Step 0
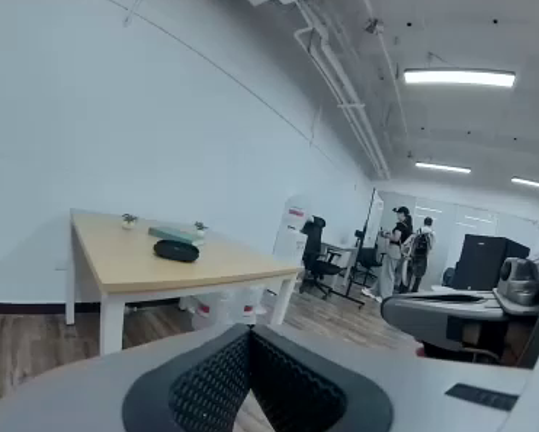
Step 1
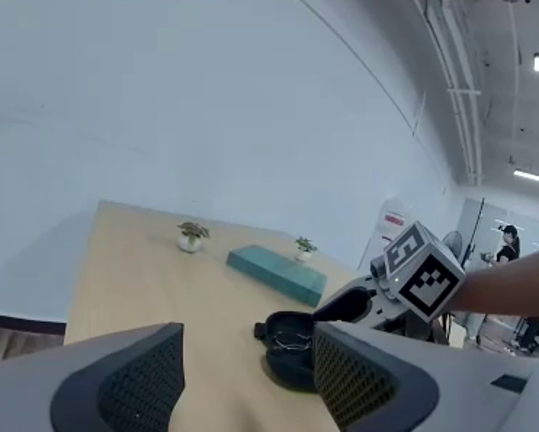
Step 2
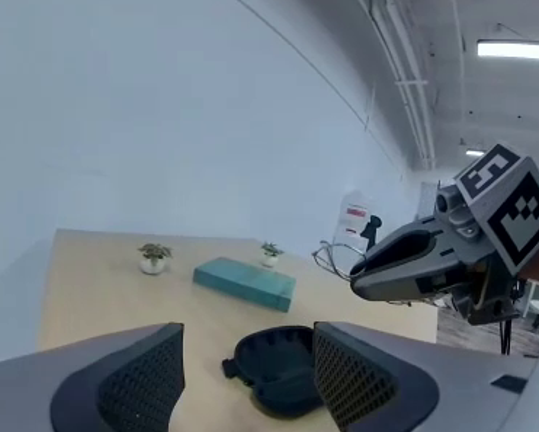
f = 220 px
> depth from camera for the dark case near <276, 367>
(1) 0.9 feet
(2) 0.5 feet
(1) 0.9 feet
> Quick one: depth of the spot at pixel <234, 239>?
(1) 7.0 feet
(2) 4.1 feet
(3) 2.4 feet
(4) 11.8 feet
(2) 4.1 feet
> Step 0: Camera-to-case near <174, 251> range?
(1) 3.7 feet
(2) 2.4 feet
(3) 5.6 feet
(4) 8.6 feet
(2) 2.4 feet
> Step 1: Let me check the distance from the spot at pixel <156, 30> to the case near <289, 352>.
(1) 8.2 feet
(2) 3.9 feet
(2) 3.9 feet
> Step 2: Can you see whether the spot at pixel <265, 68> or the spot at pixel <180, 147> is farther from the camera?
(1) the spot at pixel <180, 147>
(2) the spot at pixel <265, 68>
(2) the spot at pixel <265, 68>
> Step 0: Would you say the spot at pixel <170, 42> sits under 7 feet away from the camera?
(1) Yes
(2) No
(1) Yes
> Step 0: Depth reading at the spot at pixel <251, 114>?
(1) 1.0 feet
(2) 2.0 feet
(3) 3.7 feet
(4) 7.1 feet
(4) 7.1 feet
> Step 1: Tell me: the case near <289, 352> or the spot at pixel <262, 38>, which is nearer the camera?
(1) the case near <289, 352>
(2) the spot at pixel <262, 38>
(1) the case near <289, 352>
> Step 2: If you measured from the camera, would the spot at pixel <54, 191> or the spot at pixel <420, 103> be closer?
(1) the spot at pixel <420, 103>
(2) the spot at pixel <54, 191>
(2) the spot at pixel <54, 191>
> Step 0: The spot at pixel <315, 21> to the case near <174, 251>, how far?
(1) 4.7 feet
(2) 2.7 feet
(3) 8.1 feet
(3) 8.1 feet
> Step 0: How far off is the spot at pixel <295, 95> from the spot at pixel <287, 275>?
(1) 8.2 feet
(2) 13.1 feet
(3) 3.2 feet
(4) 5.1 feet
(1) 8.2 feet
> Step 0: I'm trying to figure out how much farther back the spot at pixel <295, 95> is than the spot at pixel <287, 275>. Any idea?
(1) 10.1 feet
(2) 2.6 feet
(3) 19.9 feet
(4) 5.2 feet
(4) 5.2 feet
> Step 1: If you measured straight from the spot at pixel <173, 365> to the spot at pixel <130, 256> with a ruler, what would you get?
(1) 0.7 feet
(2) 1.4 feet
(2) 1.4 feet
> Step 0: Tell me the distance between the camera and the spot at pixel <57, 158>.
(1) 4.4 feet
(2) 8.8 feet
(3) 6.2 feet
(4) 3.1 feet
(4) 3.1 feet
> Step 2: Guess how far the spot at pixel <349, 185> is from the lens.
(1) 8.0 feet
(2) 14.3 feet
(1) 8.0 feet
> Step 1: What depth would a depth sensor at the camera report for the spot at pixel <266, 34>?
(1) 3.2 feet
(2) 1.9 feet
(1) 3.2 feet
